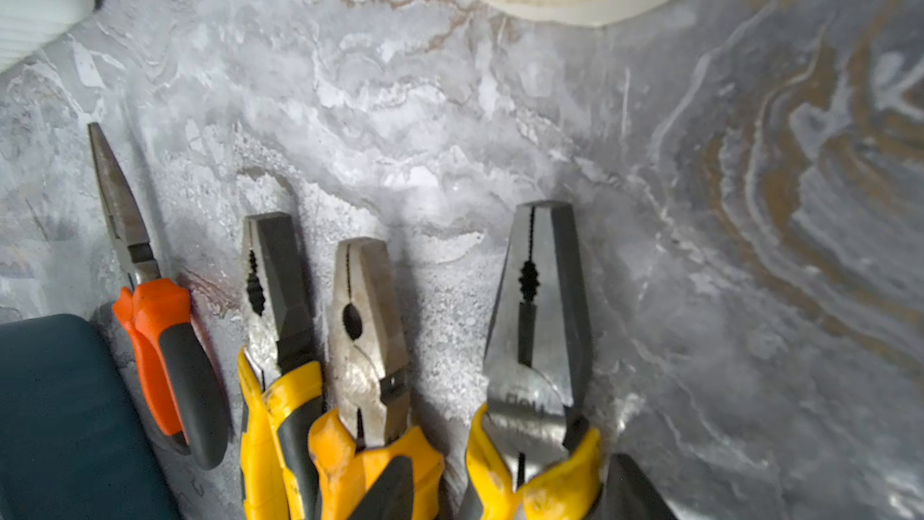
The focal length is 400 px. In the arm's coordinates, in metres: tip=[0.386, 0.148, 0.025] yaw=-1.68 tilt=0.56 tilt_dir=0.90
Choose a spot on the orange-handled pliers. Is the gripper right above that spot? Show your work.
Orange-handled pliers: at (184, 397)
Spot straight below the gripper: (521, 473)
Error right in the image ≈ -0.179 m
Error up in the image ≈ -0.031 m, after correcting for the viewing angle (in raw pixels, the point is above the landing spot)
Image right, in the arm's axes = (cos(yaw), sin(yaw)) = (cos(-1.68), sin(-1.68)) = (-0.109, -0.994)
Image up, in the arm's axes = (-sin(yaw), cos(yaw)) = (0.994, -0.109)
Move = error right × image right + error up × image up = -0.179 × (-0.109, -0.994) + (-0.031) × (0.994, -0.109) = (-0.011, 0.181) m
Target = tip + move = (0.386, 0.148) + (-0.011, 0.181) = (0.375, 0.329) m
Length of the move = √((-0.011)² + 0.181²) = 0.181 m
Lined up (within 0.02 m)? 0.181 ≥ 0.02, so no
